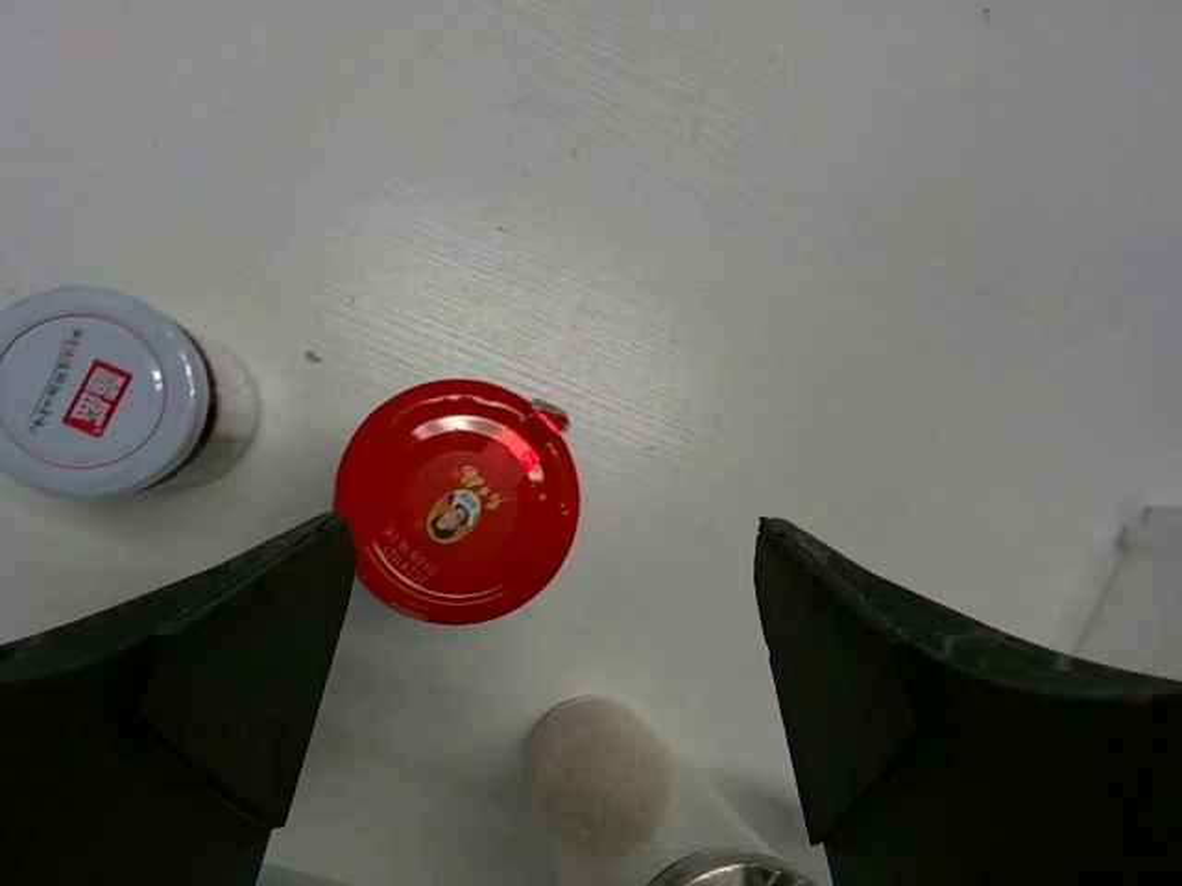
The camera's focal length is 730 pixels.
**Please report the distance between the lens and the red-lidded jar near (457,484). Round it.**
7in

